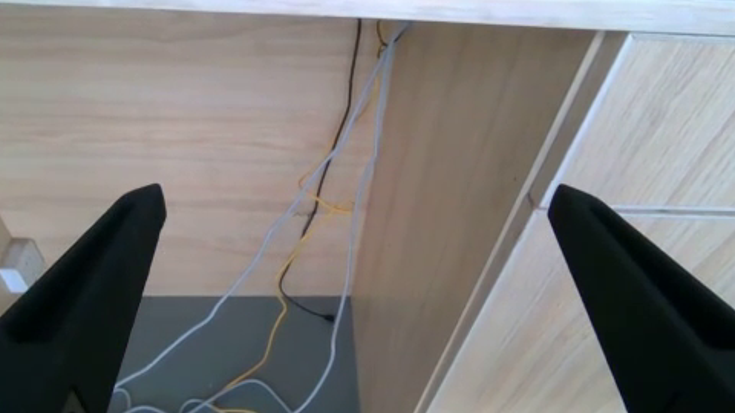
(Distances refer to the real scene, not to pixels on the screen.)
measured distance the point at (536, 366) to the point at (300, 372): 0.653 m
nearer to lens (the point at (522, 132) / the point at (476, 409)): the point at (522, 132)
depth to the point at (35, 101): 0.754 m
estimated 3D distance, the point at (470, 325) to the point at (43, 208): 0.856 m
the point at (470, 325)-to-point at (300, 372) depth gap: 0.591 m
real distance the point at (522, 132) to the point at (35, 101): 0.750 m
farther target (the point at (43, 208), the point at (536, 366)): the point at (43, 208)
